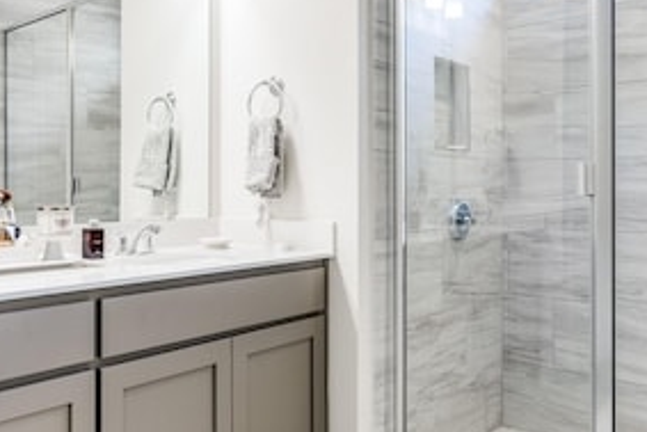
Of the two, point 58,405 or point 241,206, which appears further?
point 241,206

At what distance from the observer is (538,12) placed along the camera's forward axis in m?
2.52

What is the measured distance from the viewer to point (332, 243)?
2330mm

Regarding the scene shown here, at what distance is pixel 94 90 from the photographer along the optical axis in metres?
2.25

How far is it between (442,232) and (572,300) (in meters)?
0.49

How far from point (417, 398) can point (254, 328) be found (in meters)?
0.77

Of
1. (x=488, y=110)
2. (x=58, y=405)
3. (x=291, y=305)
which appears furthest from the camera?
(x=488, y=110)

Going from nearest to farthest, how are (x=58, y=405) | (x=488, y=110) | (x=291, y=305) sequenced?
1. (x=58, y=405)
2. (x=291, y=305)
3. (x=488, y=110)

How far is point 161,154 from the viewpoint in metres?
2.48

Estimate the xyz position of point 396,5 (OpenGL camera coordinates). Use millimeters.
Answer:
(247, 733, -2376)

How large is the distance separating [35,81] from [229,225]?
887 millimetres

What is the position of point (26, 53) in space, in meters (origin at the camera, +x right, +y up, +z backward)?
(-0.92, 0.50, -2.03)

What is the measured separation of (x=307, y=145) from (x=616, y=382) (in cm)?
120

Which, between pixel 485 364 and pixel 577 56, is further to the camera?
pixel 485 364

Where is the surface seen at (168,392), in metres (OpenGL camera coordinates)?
(-0.41, -0.46, -1.80)

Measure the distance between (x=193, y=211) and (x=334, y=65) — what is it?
30.1 inches

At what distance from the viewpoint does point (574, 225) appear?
7.45ft

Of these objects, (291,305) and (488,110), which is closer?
(291,305)

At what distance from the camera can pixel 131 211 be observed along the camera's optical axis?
237 centimetres

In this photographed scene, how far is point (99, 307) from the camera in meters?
1.62

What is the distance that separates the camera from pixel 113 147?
2.33 metres

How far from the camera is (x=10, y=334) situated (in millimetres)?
1428

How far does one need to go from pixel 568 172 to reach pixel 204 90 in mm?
1325
